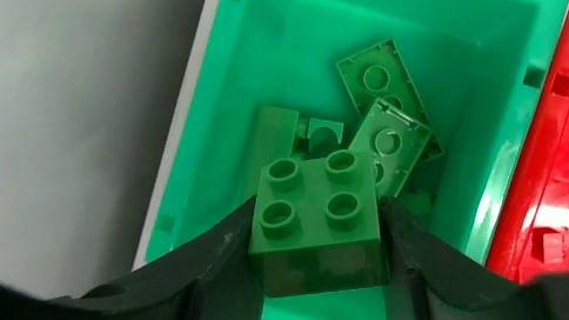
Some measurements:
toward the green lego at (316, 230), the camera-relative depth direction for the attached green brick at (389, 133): closer
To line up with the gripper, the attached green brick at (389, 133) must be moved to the left in this image.
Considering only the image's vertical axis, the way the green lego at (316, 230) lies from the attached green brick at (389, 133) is down.
